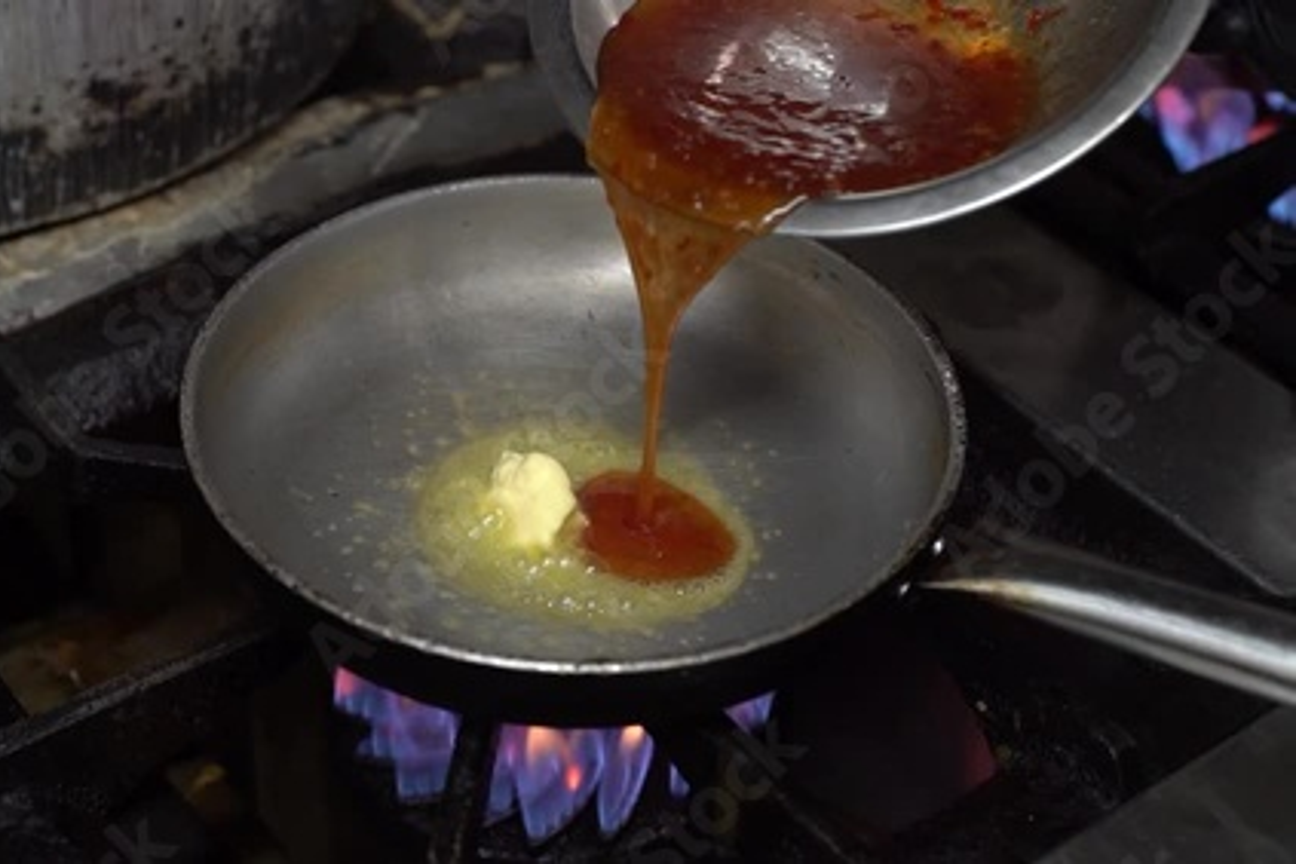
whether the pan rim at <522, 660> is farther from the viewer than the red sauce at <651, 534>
No
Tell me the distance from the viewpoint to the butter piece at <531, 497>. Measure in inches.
38.5 inches
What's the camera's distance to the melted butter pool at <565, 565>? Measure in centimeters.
97.9 centimeters
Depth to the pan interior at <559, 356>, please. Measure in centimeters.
107.3 centimeters
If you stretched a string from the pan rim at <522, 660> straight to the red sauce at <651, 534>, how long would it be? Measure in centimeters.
14.4 centimeters
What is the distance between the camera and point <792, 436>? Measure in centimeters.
103.9 centimeters
